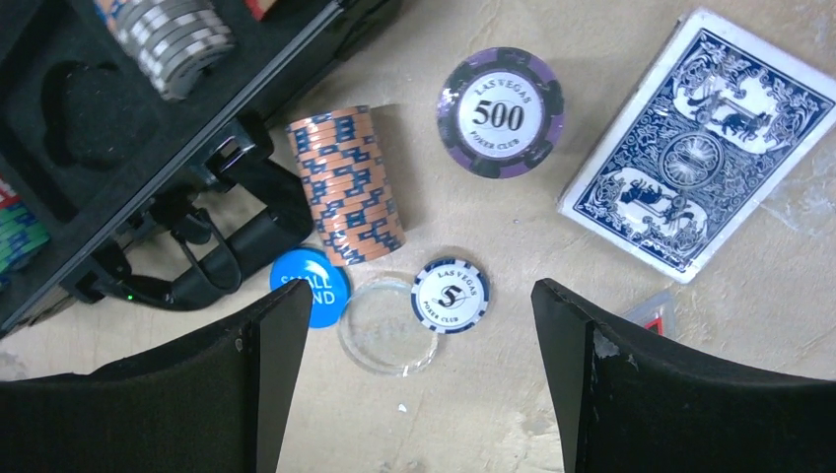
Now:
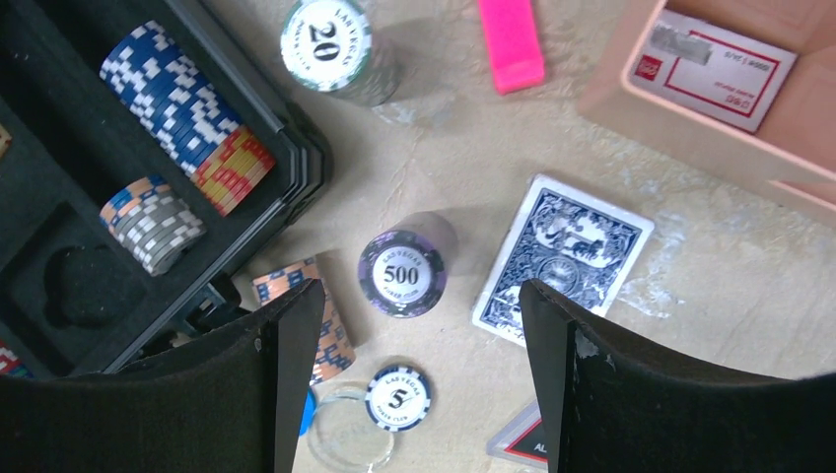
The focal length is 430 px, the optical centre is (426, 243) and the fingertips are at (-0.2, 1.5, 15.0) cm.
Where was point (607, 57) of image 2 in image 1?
out of view
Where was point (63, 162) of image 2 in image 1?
out of view
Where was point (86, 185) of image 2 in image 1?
out of view
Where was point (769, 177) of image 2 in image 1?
out of view
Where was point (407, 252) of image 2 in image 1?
[514, 81]
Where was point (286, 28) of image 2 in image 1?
out of view
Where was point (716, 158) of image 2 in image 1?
out of view
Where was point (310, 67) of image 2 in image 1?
out of view
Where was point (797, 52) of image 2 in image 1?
out of view
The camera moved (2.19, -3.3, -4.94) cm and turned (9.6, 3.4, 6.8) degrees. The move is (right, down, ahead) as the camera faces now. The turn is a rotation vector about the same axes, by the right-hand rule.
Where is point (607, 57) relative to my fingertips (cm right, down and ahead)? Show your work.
In image 1: out of view, so can't triangulate
Estimated depth ≈ 19.3 cm
Right of the camera ≈ 8.3 cm
Down from the camera ≈ -8.4 cm
Offset = (right, down, depth) − fingertips = (8.3, -8.4, 19.3) − (-0.2, 1.5, 15.0) = (8.5, -9.9, 4.3) cm
Between the fingers? no
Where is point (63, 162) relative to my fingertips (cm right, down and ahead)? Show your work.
In image 1: out of view, so can't triangulate
Estimated depth ≈ 22.5 cm
Right of the camera ≈ -19.3 cm
Down from the camera ≈ -4.3 cm
Offset = (right, down, depth) − fingertips = (-19.3, -4.3, 22.5) − (-0.2, 1.5, 15.0) = (-19.1, -5.8, 7.5) cm
Between the fingers? no
